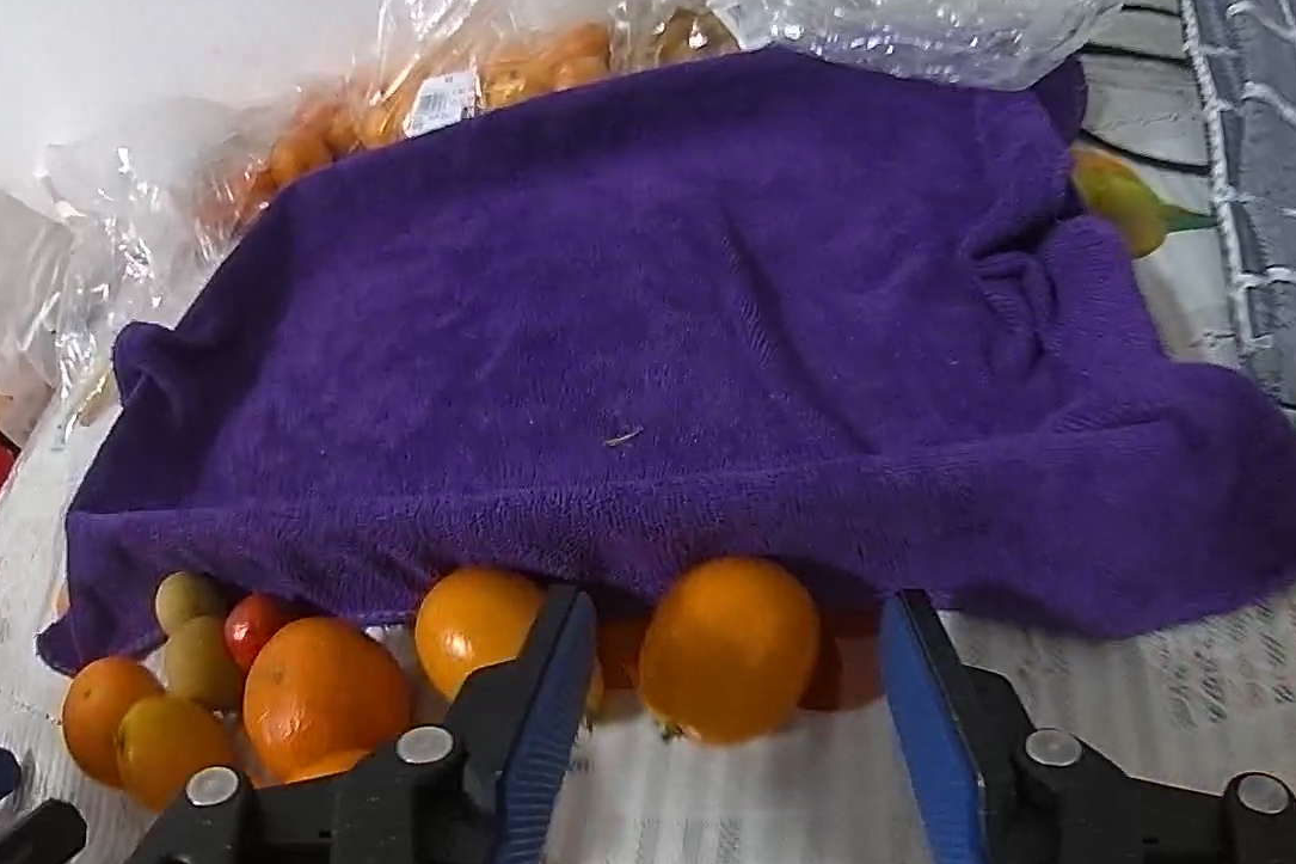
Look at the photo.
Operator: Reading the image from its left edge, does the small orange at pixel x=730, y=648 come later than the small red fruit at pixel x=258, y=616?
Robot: yes
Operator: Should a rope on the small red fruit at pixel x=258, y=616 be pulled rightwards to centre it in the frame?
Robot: yes
